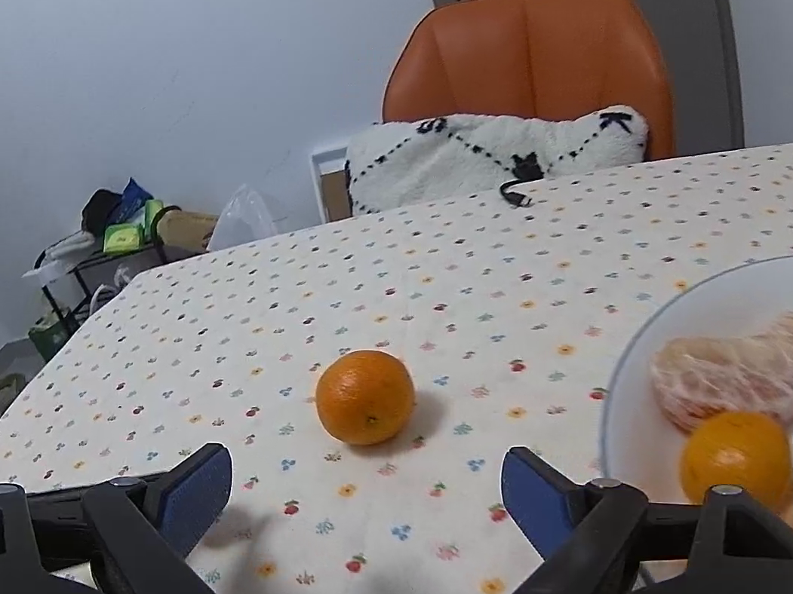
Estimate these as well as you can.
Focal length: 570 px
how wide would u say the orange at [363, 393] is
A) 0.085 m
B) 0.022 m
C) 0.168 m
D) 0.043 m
D

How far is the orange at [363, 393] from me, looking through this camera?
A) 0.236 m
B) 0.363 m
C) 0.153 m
A

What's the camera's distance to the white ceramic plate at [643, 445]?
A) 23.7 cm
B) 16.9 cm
B

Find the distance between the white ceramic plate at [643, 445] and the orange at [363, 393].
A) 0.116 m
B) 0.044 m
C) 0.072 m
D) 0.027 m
A

